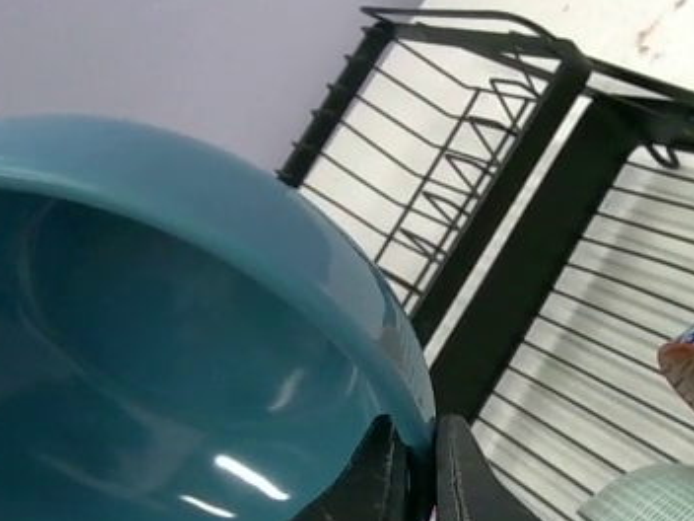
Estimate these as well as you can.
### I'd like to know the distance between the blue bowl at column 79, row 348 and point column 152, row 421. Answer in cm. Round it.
Roughly 2 cm.

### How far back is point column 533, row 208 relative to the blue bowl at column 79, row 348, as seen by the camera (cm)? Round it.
Roughly 26 cm.

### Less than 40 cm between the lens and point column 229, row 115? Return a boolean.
False

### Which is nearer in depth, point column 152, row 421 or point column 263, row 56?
Point column 152, row 421.

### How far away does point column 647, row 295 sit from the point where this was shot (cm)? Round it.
Roughly 42 cm.

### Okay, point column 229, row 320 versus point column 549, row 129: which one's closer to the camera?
Point column 229, row 320.

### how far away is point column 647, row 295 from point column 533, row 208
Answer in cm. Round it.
Roughly 8 cm.

